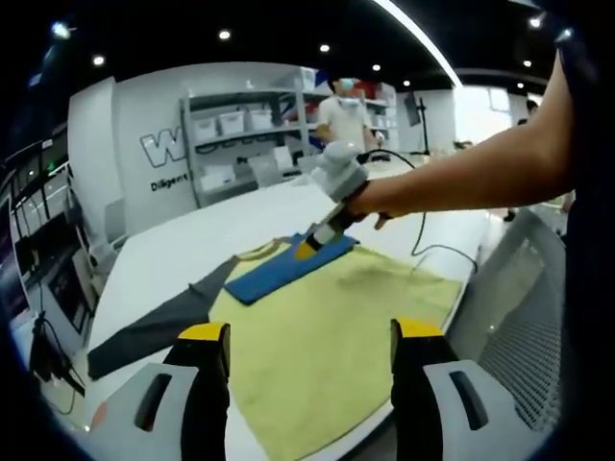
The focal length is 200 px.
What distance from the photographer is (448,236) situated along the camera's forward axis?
43.4 cm

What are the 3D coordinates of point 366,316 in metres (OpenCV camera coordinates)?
(0.079, 0.125, 0.269)

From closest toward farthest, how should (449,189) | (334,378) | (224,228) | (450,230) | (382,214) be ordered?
(334,378) → (449,189) → (382,214) → (450,230) → (224,228)

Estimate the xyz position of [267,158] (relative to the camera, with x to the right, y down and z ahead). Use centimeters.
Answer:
(-51.5, -82.8, 224.9)

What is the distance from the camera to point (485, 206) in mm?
191

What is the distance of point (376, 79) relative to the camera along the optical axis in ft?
12.317

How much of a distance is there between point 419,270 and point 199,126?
7.610ft

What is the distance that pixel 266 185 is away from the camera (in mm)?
2108

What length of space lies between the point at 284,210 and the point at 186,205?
2.196 m

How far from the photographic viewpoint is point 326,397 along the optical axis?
16.5 centimetres

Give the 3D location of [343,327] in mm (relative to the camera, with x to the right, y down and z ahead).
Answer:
(44, 135, 256)

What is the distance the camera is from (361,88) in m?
3.652

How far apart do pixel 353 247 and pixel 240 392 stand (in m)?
0.358

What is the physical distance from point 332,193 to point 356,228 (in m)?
0.289

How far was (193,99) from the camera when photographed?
1595 mm

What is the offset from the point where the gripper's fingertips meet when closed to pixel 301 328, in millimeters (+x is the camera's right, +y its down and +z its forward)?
(-12, 88, 138)

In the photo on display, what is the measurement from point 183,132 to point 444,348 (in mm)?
2931

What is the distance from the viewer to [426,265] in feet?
1.160

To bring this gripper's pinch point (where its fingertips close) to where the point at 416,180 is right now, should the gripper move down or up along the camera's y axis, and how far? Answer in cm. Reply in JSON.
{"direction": "up", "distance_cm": 11.5}

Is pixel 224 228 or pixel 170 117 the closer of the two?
pixel 224 228

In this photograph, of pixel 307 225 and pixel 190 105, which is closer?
pixel 307 225

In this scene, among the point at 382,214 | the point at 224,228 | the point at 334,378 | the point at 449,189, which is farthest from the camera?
the point at 224,228

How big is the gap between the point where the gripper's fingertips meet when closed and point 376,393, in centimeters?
14.9

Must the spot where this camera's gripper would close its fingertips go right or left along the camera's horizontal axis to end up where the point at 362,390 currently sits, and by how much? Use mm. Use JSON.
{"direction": "right", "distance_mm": 58}

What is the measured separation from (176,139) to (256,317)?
106.69 inches

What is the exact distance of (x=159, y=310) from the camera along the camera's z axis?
29.7 cm

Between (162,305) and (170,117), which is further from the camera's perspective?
(170,117)
